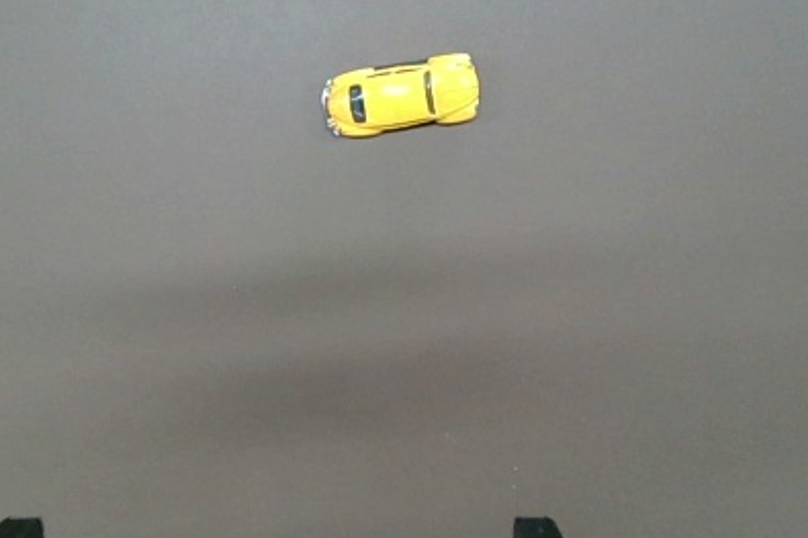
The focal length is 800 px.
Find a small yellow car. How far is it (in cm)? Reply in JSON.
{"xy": [395, 97], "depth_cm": 55.5}
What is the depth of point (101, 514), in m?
0.627
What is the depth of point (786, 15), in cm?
56.4
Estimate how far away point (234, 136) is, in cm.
57.7
